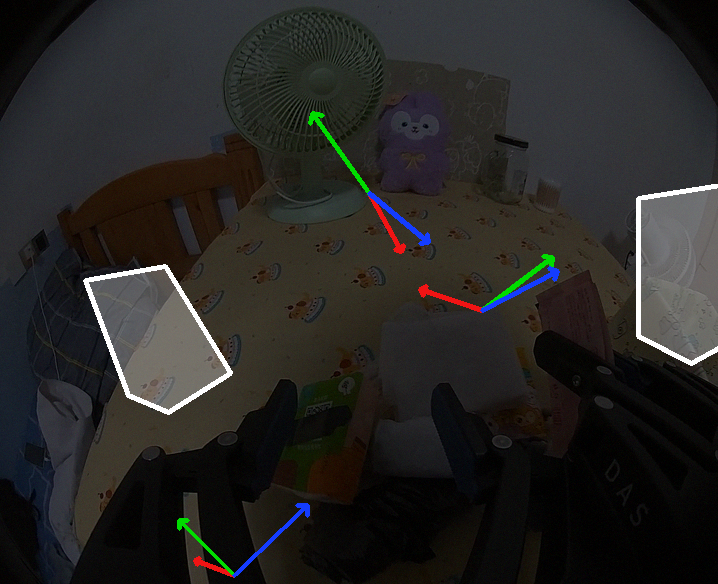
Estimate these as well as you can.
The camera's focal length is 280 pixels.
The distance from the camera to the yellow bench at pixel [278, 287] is 0.28 meters.
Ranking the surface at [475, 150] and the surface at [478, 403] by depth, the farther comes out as the surface at [475, 150].
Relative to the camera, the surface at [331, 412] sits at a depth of 0.14 meters.
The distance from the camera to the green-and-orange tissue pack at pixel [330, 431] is 0.13 meters.
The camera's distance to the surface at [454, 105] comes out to 0.44 meters.
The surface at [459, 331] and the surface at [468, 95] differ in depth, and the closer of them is the surface at [459, 331].
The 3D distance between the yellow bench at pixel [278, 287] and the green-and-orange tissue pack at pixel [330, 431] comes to 0.19 meters.
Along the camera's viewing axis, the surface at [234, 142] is 0.47 meters out.
